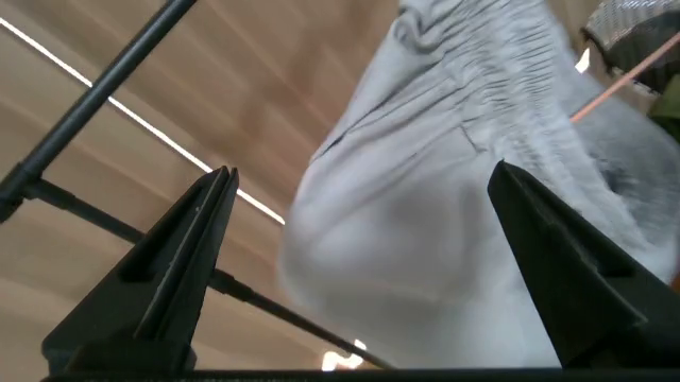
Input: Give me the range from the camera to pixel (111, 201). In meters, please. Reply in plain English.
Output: Approximately 0.681 metres.
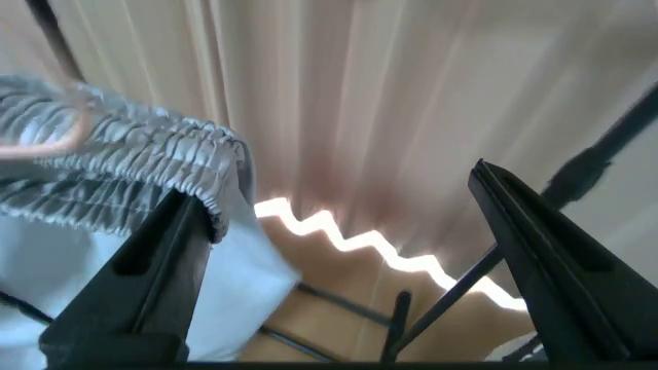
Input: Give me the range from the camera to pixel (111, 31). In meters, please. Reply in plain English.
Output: Approximately 0.708 metres.
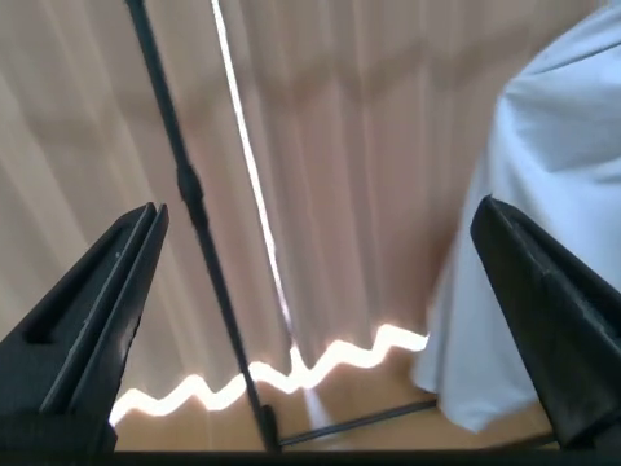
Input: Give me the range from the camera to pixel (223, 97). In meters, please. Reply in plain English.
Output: Approximately 0.781 metres.
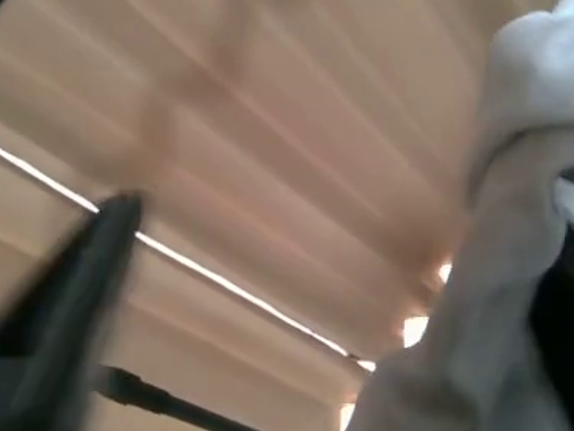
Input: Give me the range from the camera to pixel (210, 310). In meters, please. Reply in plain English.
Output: Approximately 0.853 metres.
